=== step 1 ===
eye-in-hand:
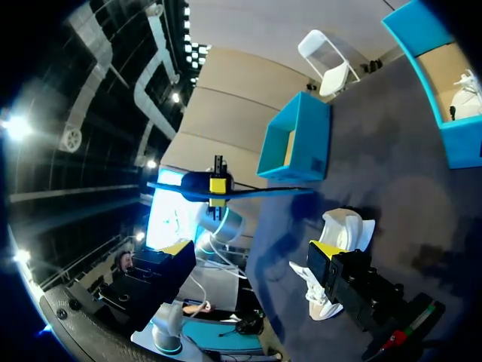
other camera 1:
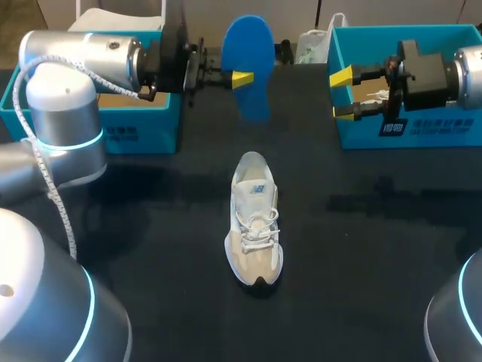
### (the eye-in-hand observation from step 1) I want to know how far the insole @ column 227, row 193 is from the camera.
0.8 feet

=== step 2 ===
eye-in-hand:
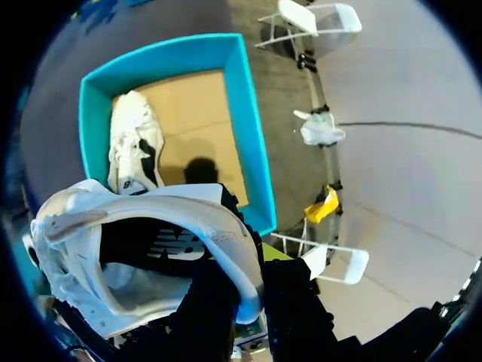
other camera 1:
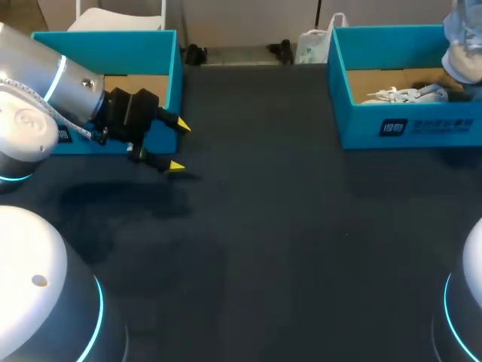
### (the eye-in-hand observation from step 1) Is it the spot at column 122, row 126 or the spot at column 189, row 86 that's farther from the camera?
the spot at column 189, row 86

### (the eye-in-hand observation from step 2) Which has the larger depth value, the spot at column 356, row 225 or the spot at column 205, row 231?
the spot at column 356, row 225

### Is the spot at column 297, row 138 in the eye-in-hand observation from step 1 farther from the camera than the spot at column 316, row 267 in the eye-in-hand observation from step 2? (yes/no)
no

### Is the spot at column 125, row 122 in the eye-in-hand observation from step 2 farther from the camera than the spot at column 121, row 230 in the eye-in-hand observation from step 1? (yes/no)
no

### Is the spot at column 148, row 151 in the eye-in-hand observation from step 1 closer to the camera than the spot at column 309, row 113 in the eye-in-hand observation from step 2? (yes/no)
no

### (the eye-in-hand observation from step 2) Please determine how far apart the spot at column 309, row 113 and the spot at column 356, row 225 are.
4.2 feet

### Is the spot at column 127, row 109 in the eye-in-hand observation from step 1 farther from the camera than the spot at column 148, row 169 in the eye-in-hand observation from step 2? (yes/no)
yes

